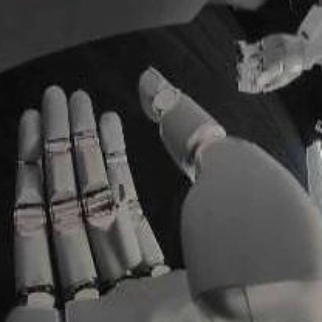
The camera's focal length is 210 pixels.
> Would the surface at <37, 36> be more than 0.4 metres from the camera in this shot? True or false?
false
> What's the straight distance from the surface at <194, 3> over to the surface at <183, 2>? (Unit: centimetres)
I'd say 9.9 centimetres.
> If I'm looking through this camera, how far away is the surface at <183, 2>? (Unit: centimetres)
About 58.2 centimetres.
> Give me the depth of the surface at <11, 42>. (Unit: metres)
Maybe 0.228 metres.
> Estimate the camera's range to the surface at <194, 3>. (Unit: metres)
Somewhere near 0.655 metres.
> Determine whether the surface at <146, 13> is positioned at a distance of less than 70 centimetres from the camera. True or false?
true
